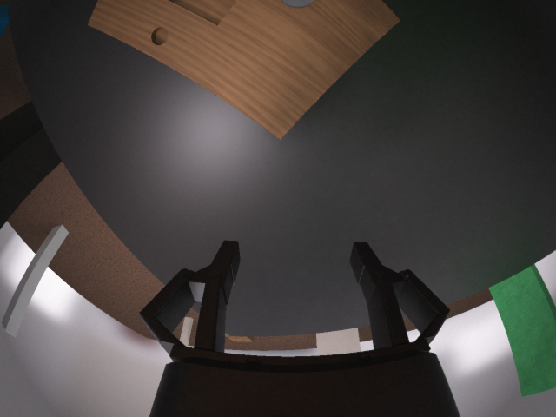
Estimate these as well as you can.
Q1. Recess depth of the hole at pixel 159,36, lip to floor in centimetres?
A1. Around 0.6 cm

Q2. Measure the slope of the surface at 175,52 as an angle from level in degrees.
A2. Around 0°

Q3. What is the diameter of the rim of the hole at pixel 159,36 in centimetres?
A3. Around 1.5 cm

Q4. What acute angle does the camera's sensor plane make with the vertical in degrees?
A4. Around 49°

